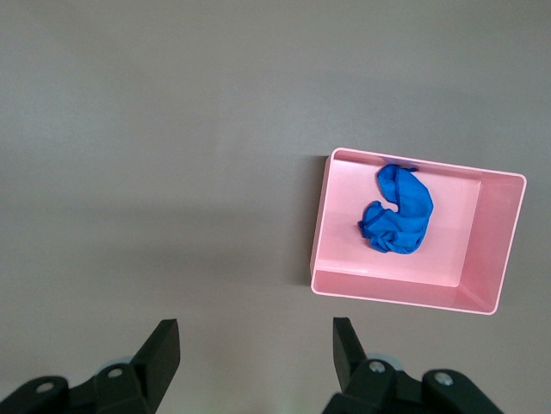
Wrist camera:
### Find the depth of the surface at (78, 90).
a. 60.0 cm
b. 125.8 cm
a

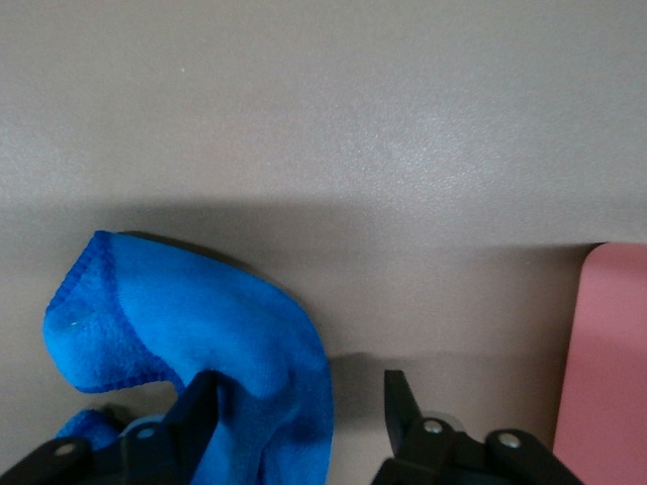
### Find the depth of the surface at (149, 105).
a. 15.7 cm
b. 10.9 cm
a

